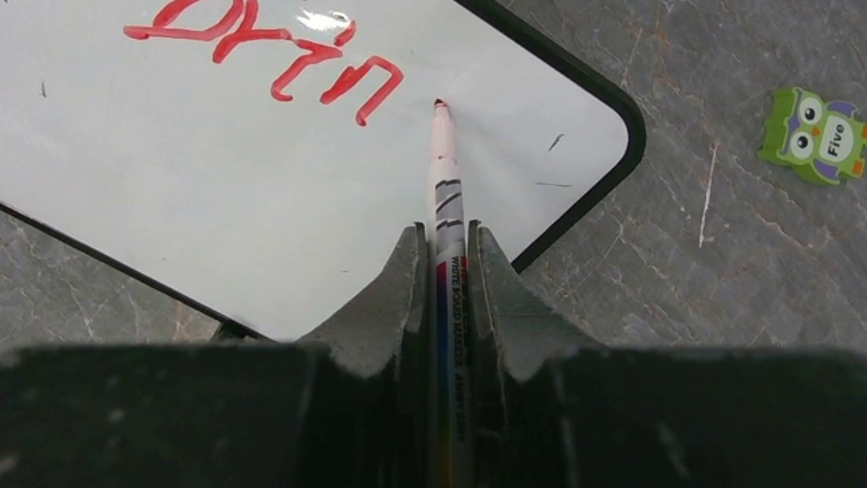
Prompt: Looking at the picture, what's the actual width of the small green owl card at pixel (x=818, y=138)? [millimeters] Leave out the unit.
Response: 66

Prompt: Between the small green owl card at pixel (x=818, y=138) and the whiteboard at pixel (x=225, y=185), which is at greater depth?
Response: small green owl card

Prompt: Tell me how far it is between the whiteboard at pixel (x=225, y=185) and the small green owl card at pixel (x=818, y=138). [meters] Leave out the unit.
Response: 0.355

